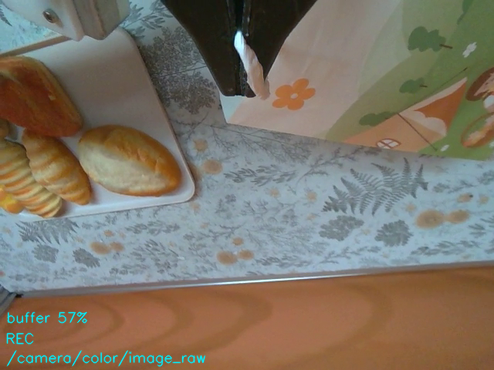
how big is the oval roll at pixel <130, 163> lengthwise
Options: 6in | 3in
6in
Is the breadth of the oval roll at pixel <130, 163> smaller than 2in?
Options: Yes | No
No
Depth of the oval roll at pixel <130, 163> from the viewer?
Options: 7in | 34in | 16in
16in
